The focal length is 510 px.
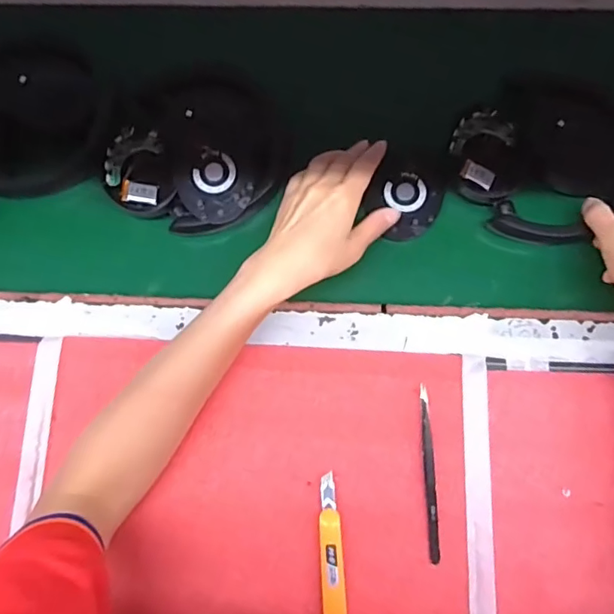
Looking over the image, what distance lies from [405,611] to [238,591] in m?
0.129

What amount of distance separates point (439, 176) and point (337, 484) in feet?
0.926

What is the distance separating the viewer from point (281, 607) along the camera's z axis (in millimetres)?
389

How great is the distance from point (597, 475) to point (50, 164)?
0.549 m

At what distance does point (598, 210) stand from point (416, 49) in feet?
0.716

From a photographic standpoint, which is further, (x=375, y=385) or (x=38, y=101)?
(x=38, y=101)

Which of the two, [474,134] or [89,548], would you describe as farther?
[474,134]

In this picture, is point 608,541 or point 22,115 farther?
point 22,115

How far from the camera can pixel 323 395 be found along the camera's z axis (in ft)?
1.391

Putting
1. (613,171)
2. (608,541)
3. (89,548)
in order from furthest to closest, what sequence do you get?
(613,171), (608,541), (89,548)

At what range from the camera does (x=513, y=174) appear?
0.458 meters

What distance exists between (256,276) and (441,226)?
0.184 meters

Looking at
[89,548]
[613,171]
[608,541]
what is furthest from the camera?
[613,171]

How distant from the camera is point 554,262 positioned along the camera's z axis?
17.58 inches

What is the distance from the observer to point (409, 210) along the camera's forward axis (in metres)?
0.460

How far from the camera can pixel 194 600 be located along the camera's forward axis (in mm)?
394

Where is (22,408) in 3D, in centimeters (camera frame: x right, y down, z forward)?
(-23.9, 8.5, 42.9)

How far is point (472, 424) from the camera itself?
41.5 centimetres

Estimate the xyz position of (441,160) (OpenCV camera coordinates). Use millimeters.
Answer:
(122, -133, 463)

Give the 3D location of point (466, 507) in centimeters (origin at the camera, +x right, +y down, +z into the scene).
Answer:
(12.5, 15.8, 40.2)

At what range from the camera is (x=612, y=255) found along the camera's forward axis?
0.395 meters

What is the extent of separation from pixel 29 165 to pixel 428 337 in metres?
0.403

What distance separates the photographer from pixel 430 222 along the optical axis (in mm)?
457
